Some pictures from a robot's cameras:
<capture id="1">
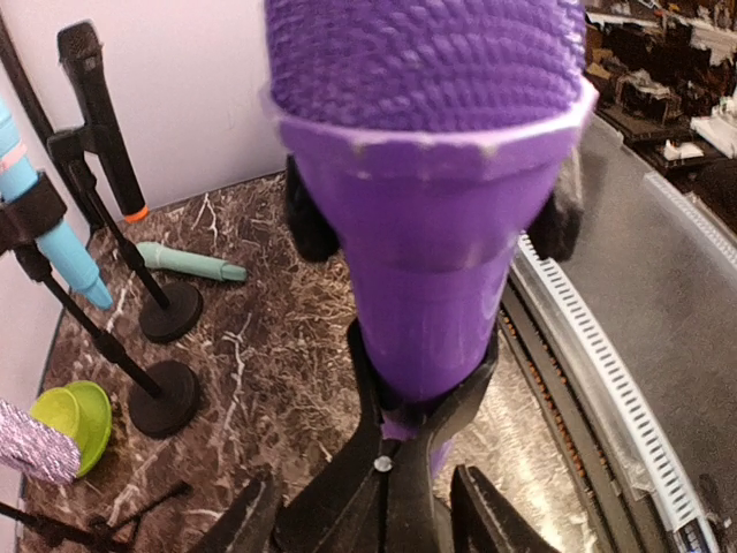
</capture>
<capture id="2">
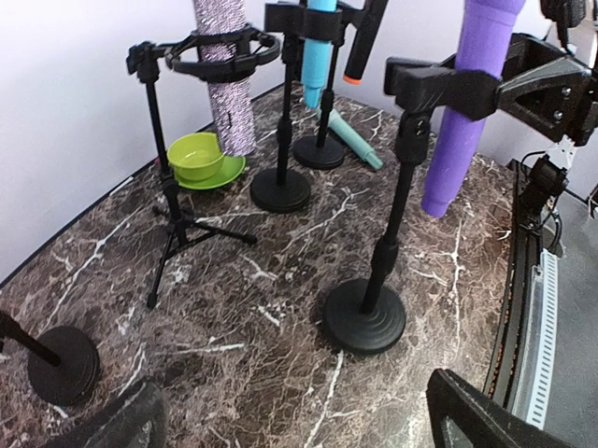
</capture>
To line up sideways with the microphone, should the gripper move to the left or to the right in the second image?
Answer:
right
